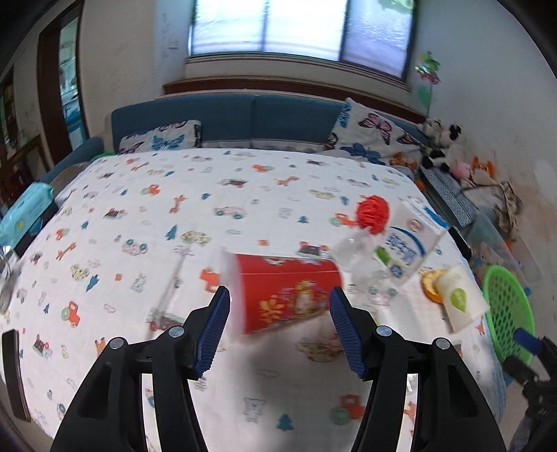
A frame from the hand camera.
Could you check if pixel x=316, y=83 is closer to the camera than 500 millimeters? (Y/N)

N

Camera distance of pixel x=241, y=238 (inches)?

11.9

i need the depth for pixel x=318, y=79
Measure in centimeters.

144.0

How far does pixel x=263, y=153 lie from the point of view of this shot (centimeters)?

50.8

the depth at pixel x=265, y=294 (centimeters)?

16.8

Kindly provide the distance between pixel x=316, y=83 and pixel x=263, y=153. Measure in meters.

1.228

